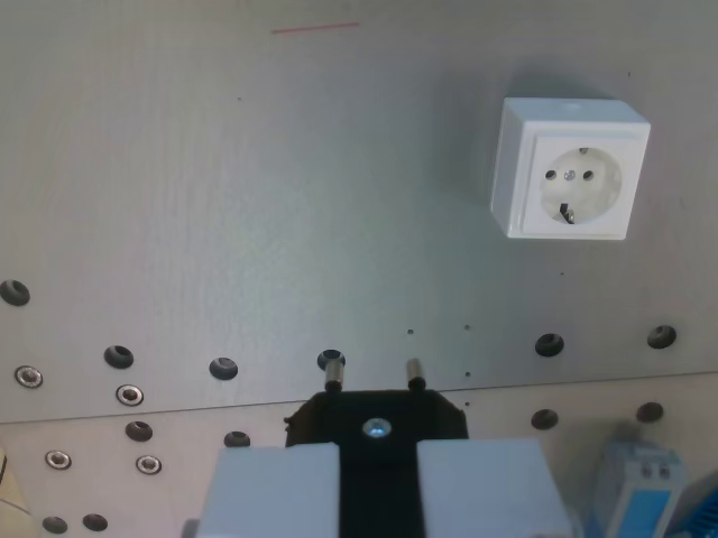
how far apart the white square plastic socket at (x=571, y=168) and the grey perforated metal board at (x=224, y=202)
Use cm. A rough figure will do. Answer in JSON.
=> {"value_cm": 19}
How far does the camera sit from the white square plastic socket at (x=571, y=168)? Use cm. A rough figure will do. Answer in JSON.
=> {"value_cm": 35}
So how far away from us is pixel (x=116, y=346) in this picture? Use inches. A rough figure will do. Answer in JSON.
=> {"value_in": 17}
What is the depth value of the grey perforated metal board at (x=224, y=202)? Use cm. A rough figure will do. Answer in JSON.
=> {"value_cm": 39}
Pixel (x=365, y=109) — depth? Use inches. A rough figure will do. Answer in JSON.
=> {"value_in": 14}
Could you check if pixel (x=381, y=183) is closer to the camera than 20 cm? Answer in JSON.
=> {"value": false}
